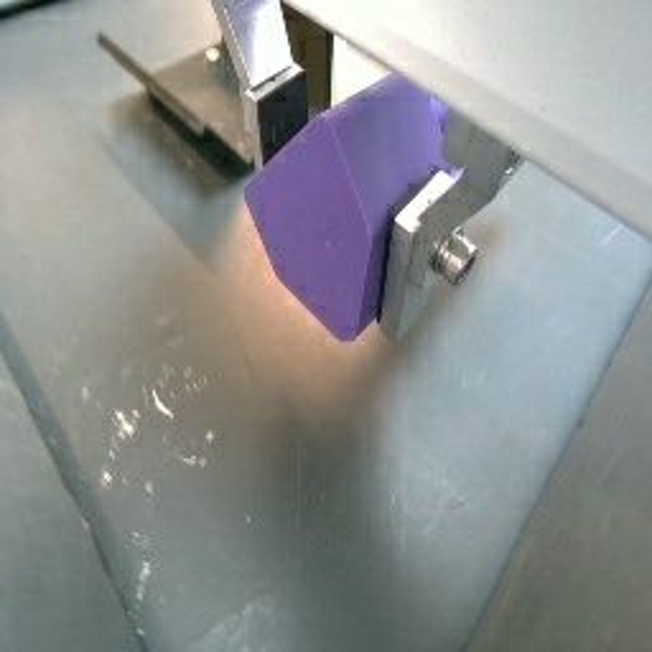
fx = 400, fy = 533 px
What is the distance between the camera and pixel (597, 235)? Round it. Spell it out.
twenty-three centimetres
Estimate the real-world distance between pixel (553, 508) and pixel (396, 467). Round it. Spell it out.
six centimetres
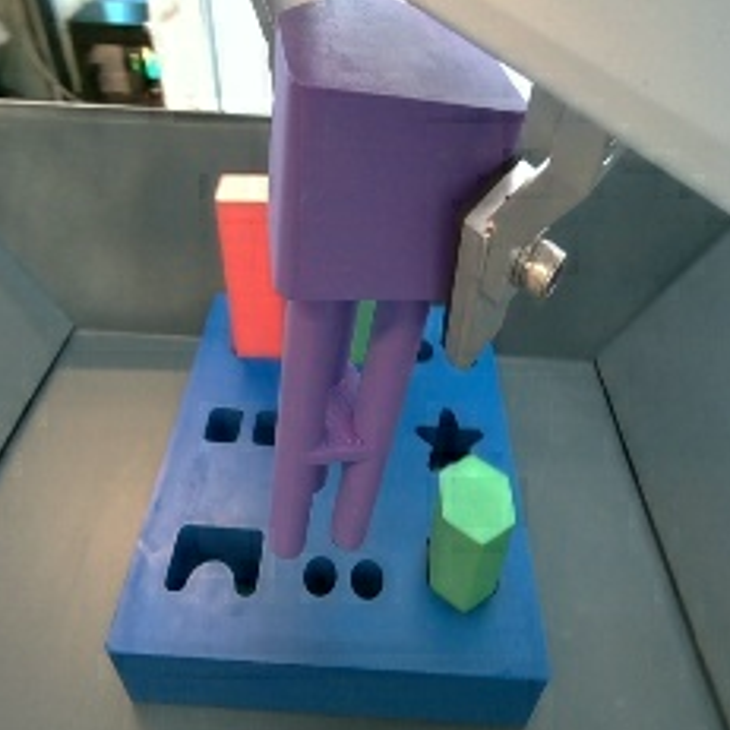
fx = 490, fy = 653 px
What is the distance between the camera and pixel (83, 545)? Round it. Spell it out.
thirty-four centimetres
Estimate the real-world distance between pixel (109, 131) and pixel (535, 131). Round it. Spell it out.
forty centimetres
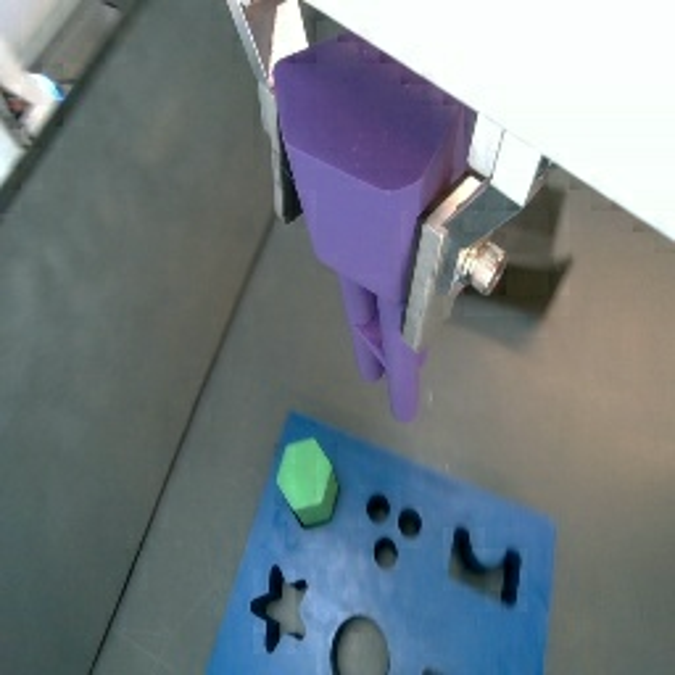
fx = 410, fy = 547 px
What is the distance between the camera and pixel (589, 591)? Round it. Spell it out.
thirty-four centimetres
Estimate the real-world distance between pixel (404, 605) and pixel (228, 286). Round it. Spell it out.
thirty-one centimetres
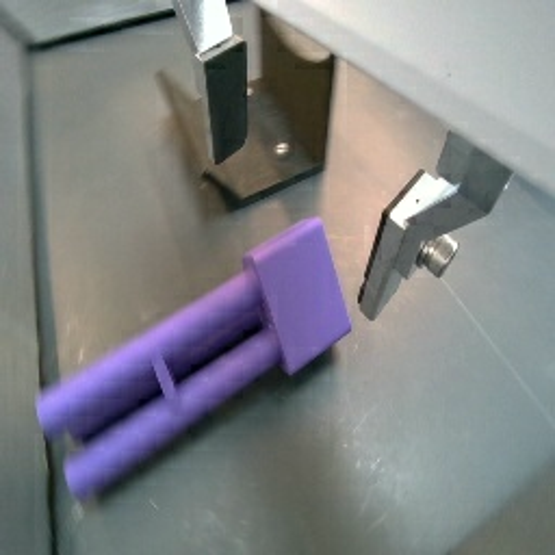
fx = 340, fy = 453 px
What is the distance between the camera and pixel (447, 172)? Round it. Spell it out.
ten centimetres
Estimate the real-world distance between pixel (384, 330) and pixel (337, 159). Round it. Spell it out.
thirteen centimetres
